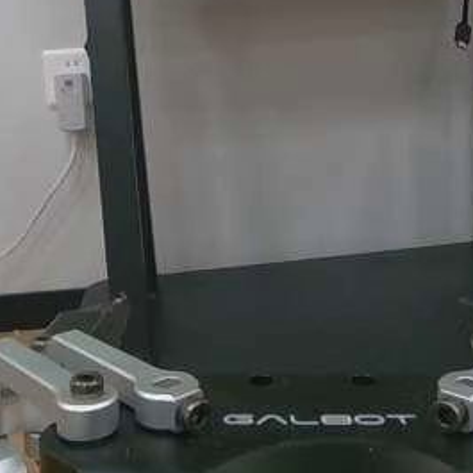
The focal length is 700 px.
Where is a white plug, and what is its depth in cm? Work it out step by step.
Pixel: (65, 66)
Edge pixels: (66, 49), (66, 131)
Size in pixels = 131 − 49 = 82 px
Actual size ≈ 12.4 cm
Depth = focal length × actual size ÷ size in pixels = 700 × 12.4 ÷ 82 = 105.9 cm
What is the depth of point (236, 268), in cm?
106.9
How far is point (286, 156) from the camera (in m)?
1.099
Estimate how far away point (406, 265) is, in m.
1.033
